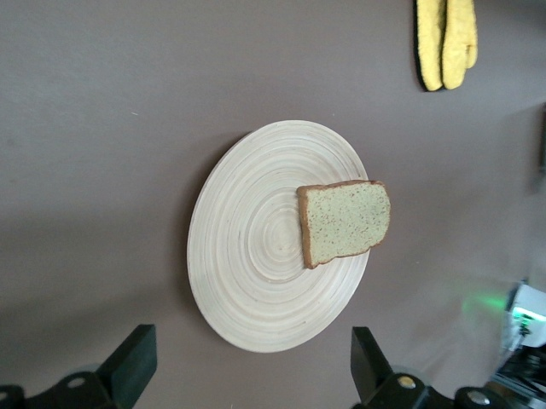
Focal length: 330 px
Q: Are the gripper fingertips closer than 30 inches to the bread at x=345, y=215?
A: yes
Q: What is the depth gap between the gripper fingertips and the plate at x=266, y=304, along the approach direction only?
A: About 10.3 inches, forward only.
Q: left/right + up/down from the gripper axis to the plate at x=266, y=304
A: Shift 0.1 inches to the left and 3.4 inches down.
